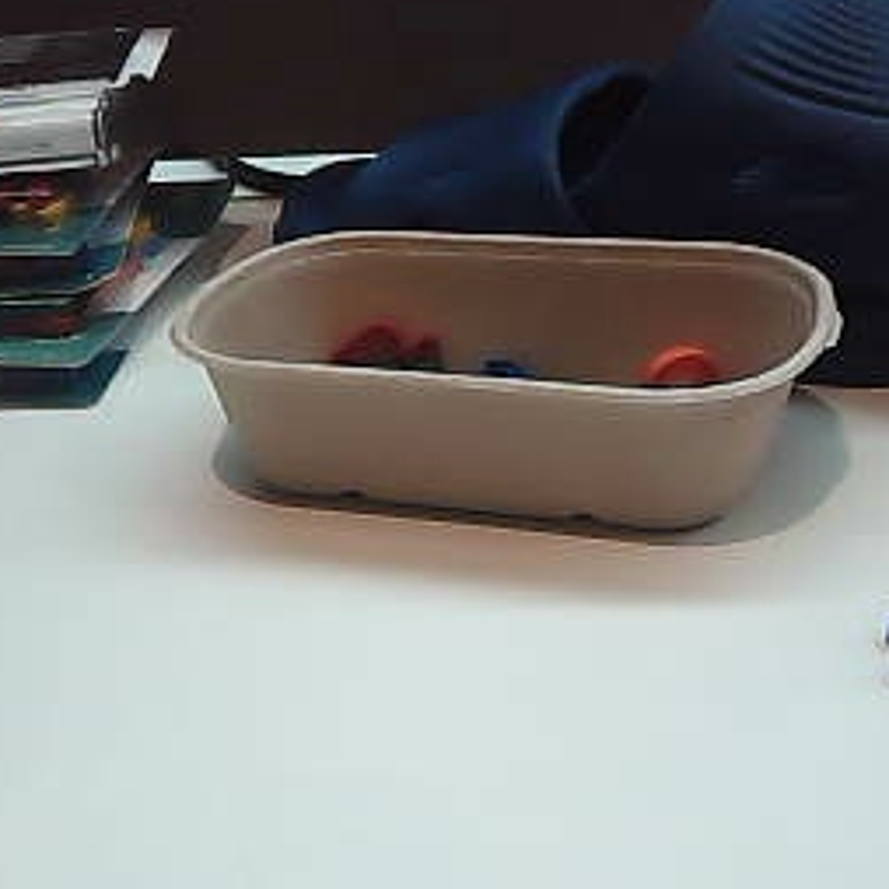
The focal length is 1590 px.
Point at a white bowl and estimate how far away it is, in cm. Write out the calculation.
Pixel: (572, 439)
Edge pixels: (206, 367), (790, 389)
Span in the image = sqrt((790 - 206)^2 + (389 - 367)^2) = 584 px
True span ≈ 15.8 cm
Depth = focal length * true span / span in the image = 1590 * 15.8 / 584 = 43.0 cm
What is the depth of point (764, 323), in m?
0.475
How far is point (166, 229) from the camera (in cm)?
64.4
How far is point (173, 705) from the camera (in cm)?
38.7
